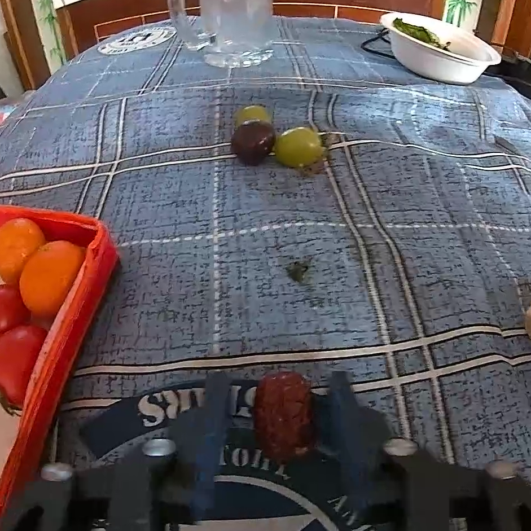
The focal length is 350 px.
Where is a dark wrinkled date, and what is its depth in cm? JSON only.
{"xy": [281, 411], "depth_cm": 10.9}
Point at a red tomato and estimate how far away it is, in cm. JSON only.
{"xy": [14, 350], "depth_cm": 9.9}
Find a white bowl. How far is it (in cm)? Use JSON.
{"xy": [472, 52], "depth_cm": 31.2}
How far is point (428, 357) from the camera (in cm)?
13.5
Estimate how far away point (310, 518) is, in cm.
10.1
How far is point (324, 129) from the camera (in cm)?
23.1
